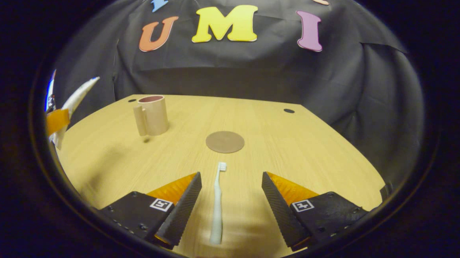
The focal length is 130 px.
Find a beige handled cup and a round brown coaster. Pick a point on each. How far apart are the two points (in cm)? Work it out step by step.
Beige handled cup: pixel (152, 115), depth: about 27.0 cm
Round brown coaster: pixel (225, 142), depth: about 30.2 cm
Offset in the image plane: about 19.9 cm
Depth offset = 30.2 - 27.0 = 3.2 cm
Total distance = sqrt(offset in the image plane^2 + depth offset^2) = sqrt(19.9^2 + 3.2^2) = 20.2 cm
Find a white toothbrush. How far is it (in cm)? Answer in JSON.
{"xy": [217, 202], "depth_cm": 14.1}
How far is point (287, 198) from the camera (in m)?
0.082
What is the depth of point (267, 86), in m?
0.626
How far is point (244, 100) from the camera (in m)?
0.653
